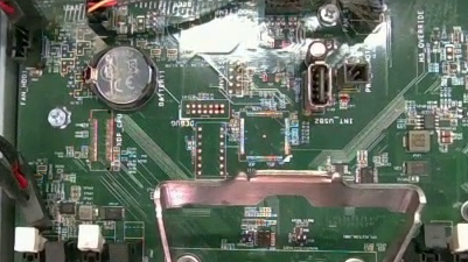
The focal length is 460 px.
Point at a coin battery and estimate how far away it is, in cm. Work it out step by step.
Pixel: (121, 78)
Edge pixels: (99, 53), (146, 100)
Size in pixels = √((146 - 99)² + (100 - 53)²) = 66 px
True size ≈ 2.2 cm
Depth = focal length · true size / size in pixels = 460 · 2.2 / 66 = 15.3 cm
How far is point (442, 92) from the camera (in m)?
0.158
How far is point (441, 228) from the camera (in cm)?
15.2
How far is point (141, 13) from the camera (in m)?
0.156
